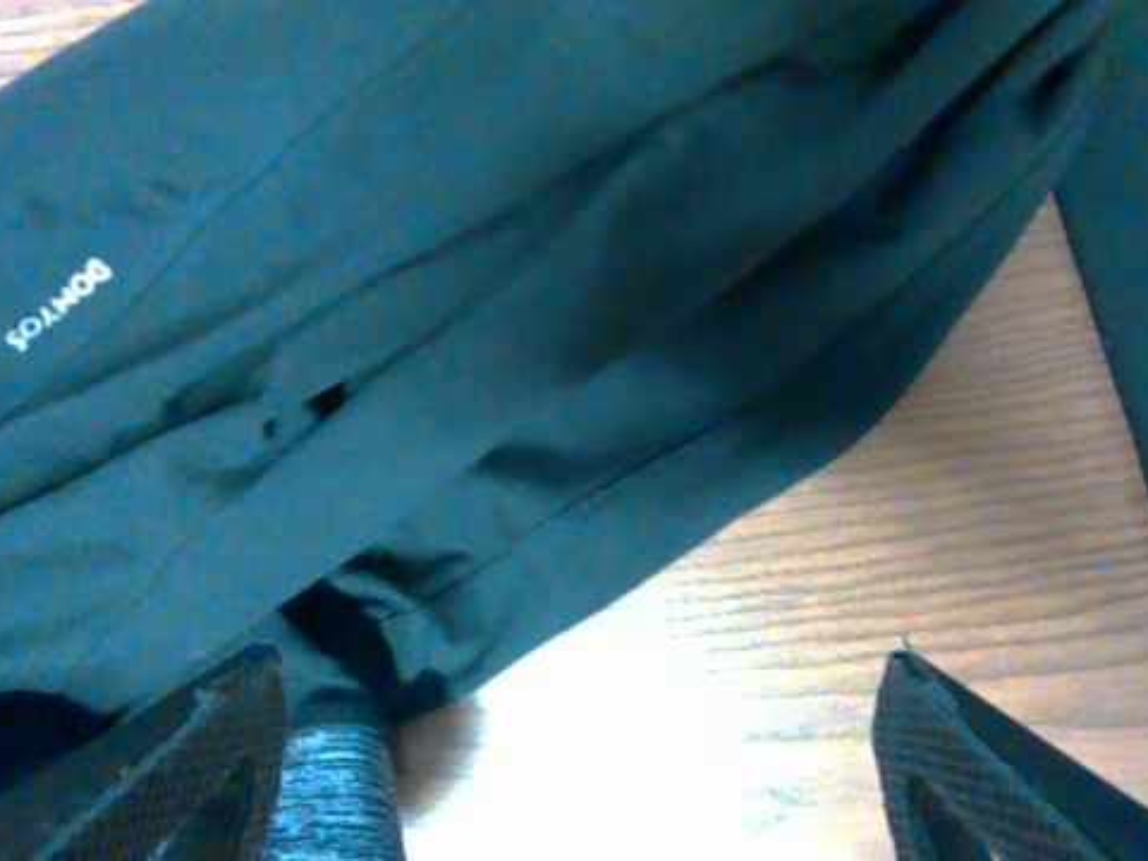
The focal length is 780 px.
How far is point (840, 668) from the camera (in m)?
0.221
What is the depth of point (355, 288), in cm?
23.6
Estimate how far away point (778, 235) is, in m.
0.225
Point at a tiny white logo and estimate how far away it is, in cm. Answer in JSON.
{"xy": [96, 273], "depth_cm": 23.9}
